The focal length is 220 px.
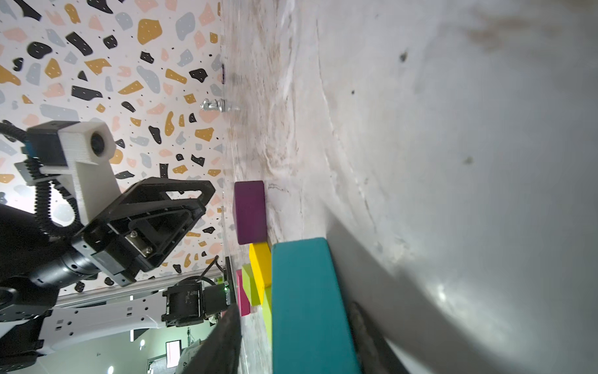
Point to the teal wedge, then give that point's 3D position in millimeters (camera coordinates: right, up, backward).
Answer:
(305, 283), at (3, -39, -95)

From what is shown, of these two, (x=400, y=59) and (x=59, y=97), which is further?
(x=59, y=97)

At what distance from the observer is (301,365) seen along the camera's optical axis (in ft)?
0.237

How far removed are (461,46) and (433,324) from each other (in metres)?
0.067

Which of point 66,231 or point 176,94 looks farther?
point 176,94

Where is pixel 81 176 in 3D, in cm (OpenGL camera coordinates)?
(-19.3, 0.9, -19.1)

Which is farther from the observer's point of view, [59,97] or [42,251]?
[59,97]

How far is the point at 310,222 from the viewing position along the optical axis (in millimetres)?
130

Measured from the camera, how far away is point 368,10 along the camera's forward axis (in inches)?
3.10

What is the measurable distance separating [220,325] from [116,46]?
67.6 centimetres

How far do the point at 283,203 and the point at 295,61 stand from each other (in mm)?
92

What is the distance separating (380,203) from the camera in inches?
3.09

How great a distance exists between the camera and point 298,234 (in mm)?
148

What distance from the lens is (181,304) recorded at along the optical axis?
1.625ft

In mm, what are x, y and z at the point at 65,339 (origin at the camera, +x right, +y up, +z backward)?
(-420, -256, -384)

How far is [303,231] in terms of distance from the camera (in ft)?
0.461

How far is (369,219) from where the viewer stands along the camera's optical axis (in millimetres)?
84

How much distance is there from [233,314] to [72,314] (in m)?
0.547
